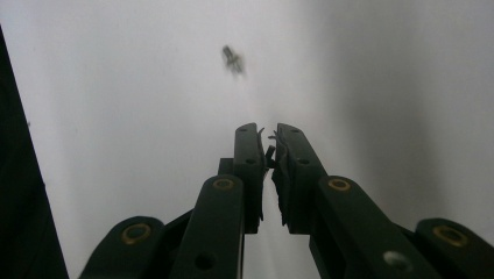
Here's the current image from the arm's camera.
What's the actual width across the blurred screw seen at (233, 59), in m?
About 0.010 metres
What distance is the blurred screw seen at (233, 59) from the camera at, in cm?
About 13.9 centimetres
